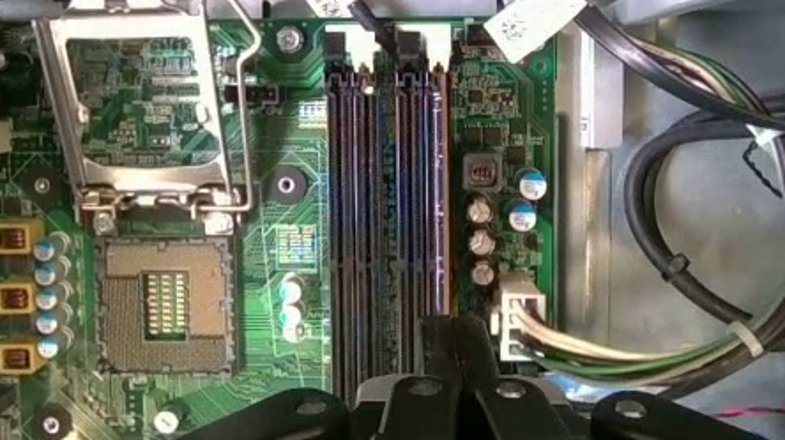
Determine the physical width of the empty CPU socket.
3.9 cm

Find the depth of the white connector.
18.6 cm

